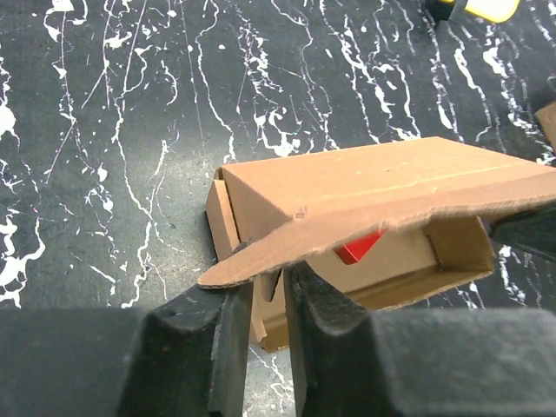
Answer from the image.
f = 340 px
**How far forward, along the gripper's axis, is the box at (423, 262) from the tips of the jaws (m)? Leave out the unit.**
0.064

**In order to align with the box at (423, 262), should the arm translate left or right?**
right

